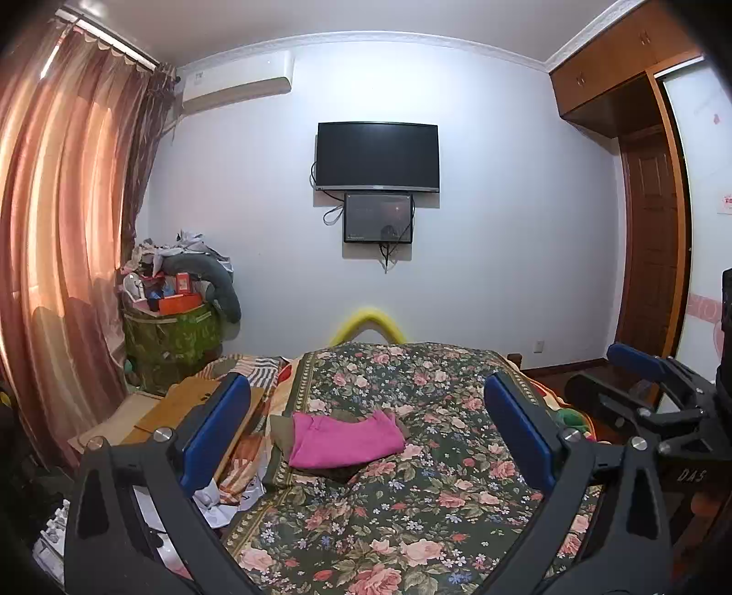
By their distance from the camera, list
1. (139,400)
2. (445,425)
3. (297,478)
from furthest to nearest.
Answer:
1. (139,400)
2. (445,425)
3. (297,478)

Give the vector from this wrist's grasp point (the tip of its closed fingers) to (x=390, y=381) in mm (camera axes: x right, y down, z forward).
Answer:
(74, 245, 749)

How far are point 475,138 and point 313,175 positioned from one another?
1082mm

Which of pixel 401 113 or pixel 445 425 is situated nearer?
pixel 445 425

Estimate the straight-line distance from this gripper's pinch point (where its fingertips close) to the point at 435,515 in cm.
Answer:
37.2

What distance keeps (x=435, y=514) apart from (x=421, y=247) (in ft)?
4.96

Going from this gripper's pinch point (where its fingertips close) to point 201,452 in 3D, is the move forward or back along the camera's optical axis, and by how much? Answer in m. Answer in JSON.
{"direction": "back", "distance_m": 0.060}

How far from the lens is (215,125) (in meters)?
1.51

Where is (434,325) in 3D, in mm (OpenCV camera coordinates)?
(436, 198, 1778)

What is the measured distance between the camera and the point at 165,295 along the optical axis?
1.34m

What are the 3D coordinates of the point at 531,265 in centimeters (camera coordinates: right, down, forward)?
(114.1, -20.6, 170.6)

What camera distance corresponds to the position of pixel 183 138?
1.52 m

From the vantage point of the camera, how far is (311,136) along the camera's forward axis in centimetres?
154.3

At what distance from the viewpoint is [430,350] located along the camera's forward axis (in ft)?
3.36

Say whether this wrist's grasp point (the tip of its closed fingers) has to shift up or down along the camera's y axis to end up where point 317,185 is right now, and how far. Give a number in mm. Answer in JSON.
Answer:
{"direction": "up", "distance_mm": 673}

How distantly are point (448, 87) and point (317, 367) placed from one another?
1.88 meters

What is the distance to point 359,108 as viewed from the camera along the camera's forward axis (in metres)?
1.50

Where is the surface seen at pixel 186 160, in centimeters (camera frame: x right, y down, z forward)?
(-130.5, -97.2, 155.2)

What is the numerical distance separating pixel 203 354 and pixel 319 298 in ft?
2.69

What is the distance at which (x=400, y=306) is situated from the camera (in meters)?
1.75

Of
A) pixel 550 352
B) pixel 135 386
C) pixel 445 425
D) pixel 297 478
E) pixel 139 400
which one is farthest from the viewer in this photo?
pixel 550 352

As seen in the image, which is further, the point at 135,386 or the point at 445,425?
the point at 135,386

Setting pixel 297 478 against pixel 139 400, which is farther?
pixel 139 400

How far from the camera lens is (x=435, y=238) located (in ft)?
5.48

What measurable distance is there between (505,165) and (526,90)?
744 millimetres

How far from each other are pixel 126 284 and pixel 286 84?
5.417ft

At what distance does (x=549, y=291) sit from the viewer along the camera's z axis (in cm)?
174.5
